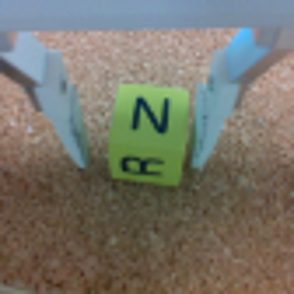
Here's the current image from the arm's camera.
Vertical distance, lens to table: 16.6 cm
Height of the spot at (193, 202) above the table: 0.0 cm
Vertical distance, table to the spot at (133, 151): 3.1 cm
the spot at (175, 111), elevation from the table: 3.9 cm
